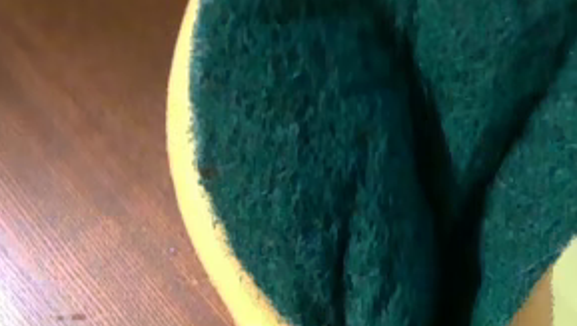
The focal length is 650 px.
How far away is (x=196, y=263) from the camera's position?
43.6 centimetres

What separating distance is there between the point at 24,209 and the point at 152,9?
0.166 m

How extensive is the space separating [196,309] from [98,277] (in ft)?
0.220

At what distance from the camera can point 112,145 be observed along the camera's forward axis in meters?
0.474

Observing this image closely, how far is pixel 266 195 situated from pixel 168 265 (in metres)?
0.367

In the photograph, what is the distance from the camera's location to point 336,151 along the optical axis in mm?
84

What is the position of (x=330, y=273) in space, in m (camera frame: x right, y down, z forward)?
(0.006, 0.014, 0.084)

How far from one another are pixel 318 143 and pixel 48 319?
397mm

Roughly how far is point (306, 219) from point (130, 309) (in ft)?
1.220

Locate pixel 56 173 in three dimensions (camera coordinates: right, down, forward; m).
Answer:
(-0.151, 0.008, 0.473)

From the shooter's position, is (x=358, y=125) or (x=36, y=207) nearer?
(x=358, y=125)

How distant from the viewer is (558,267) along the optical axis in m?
0.394

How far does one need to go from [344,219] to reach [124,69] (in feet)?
1.422

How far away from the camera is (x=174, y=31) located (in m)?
0.500

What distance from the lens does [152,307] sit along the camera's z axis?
16.94 inches

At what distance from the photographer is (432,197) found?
85 millimetres

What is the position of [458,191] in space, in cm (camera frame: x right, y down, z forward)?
(2.3, 0.4, 8.4)

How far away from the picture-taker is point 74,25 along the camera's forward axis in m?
0.513

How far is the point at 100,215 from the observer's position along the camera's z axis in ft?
1.500
